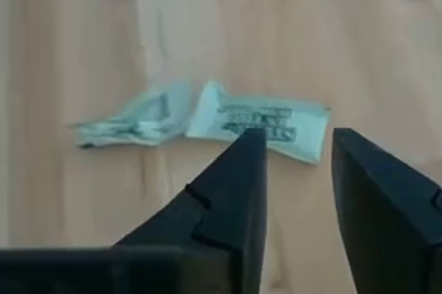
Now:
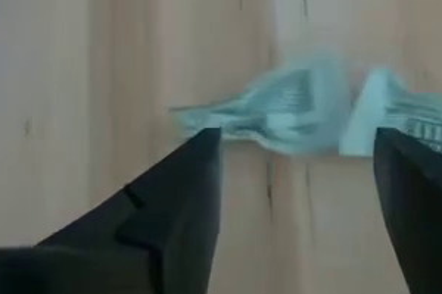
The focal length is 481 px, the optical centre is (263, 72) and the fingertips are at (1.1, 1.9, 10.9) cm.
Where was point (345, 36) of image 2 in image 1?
[191, 69]
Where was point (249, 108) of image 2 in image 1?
[127, 118]
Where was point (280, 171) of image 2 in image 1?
[150, 159]
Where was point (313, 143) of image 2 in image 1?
[170, 136]
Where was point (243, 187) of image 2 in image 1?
[125, 172]
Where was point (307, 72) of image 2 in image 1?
[165, 93]
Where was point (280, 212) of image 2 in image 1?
[149, 185]
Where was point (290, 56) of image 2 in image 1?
[155, 84]
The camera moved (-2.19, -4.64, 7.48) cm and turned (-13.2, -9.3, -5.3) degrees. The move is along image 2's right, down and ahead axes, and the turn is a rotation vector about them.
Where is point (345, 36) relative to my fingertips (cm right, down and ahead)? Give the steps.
In image 1: (191, 69)
Lens distortion: small
Without the rotation = (191, 69) rotated by (13.2, 9.3, 5.3) degrees = (275, -47)
Parallax in y = -47 − 36 = -83 px
Pixels from centre = -47 − 72 = -119 px
Depth = (focal length × move down − pixels from centre × move ahead) ÷ parallax = (481 × (-4.64) − (-119) × 7.48) ÷ (-83) = (-2231.84 − (-890.12)) ÷ (-83) = -1341.72 ÷ (-83) = 16.2 cm
Right of the camera = (x − centre x) × depth ÷ focal length = (345 − 263) × 16.2 ÷ 481 = 2.8 cm
Down from the camera = (y − centre y) × depth ÷ focal length = (36 − 72) × 16.2 ÷ 481 = -1.2 cm
From the fingertips = (right, down, depth) − fingertips = (2.8, -1.2, 16.2) − (1.1, 1.9, 10.9) = (1.7, -3.1, 5.3) cm
Would closing now pinch that exact spot? no
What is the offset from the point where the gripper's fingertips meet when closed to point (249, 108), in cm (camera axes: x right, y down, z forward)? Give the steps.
In image 1: (127, 118)
Lens distortion: small
Without the rotation = (127, 118) rotated by (13.2, 9.3, 5.3) degrees = (209, -2)
Parallax in y = -2 − 108 = -110 px
Pixels from centre = -2 − 72 = -74 px
Depth = (focal length × move down − pixels from centre × move ahead) ÷ parallax = (481 × (-4.64) − (-74) × 7.48) ÷ (-110) = (-2231.84 − (-553.52)) ÷ (-110) = -1678.32 ÷ (-110) = 15.3 cm
Right of the camera = (x − centre x) × depth ÷ focal length = (249 − 263) × 15.3 ÷ 481 = -0.4 cm
Down from the camera = (y − centre y) × depth ÷ focal length = (108 − 72) × 15.3 ÷ 481 = 1.1 cm
From the fingertips = (right, down, depth) − fingertips = (-0.4, 1.1, 15.3) − (1.1, 1.9, 10.9) = (-1.5, -0.8, 4.4) cm
Would closing now pinch that exact spot? no
